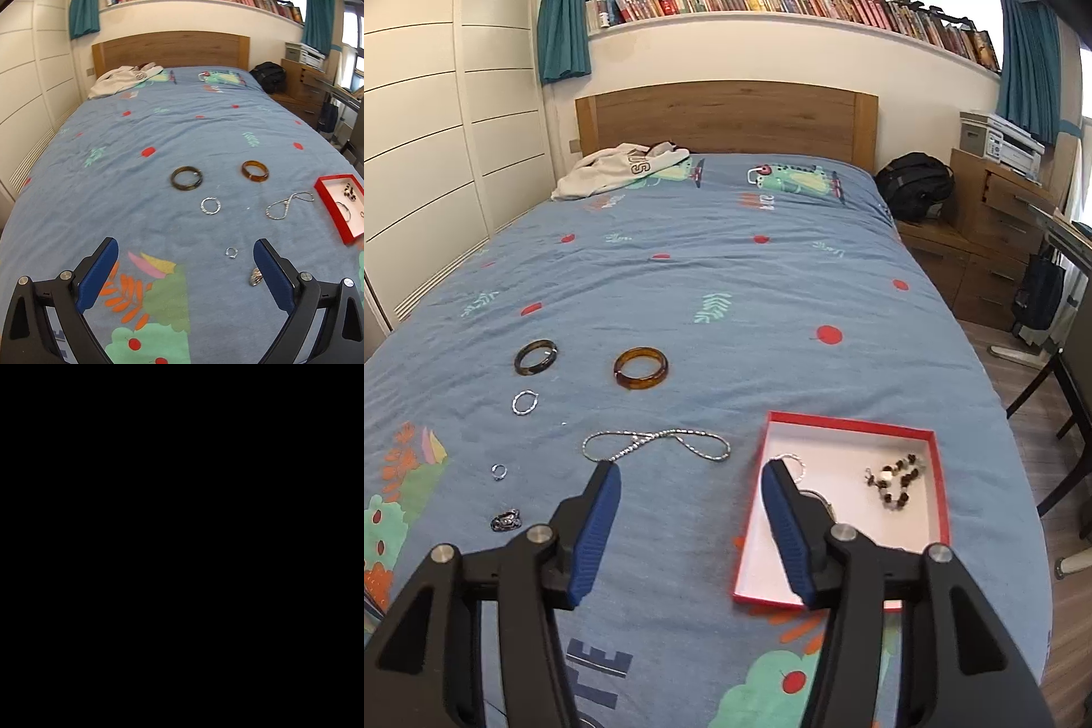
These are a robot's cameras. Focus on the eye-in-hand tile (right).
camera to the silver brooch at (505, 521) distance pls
~29.2 centimeters
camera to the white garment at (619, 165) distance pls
~124.6 centimeters
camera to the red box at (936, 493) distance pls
~30.1 centimeters
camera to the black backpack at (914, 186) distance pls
~124.4 centimeters
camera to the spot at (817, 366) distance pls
~48.4 centimeters
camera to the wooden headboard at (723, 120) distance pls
~139.6 centimeters
